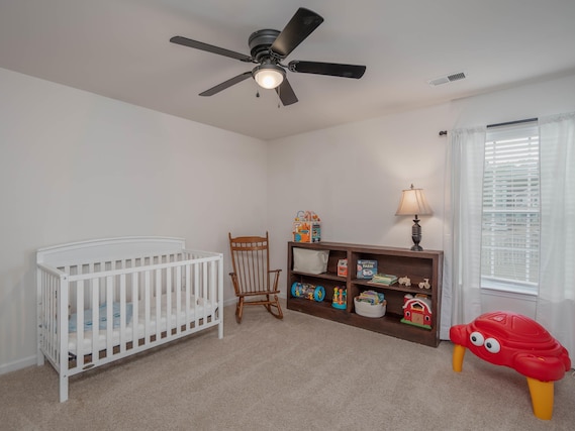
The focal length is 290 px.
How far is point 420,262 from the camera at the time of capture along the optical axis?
3.07 m

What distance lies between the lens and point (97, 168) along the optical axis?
2754 millimetres

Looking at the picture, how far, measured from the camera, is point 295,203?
4174 millimetres

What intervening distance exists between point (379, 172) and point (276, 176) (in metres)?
1.58

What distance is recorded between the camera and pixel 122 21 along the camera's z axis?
5.57 ft

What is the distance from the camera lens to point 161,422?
1.72 metres

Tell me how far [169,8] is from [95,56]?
861mm

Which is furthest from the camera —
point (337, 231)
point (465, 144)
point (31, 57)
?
point (337, 231)

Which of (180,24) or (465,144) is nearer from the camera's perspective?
(180,24)

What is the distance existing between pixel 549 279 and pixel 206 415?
280 cm

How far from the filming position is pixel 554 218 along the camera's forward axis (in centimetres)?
241

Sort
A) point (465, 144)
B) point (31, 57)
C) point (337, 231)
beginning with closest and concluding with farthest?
1. point (31, 57)
2. point (465, 144)
3. point (337, 231)

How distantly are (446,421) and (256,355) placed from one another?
4.73ft

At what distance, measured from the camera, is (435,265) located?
273cm

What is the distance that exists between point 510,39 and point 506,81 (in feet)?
2.44

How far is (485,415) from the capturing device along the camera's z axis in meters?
1.83

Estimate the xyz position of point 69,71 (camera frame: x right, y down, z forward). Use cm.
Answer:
(-172, -114, 228)

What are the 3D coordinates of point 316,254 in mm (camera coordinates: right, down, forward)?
(348, 473, 3522)

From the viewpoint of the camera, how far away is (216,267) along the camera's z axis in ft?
10.9

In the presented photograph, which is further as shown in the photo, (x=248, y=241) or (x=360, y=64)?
(x=248, y=241)

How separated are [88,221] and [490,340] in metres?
3.42

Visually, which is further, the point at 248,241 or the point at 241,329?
the point at 248,241

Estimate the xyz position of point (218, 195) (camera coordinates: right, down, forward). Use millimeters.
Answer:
(-908, -266, 3845)
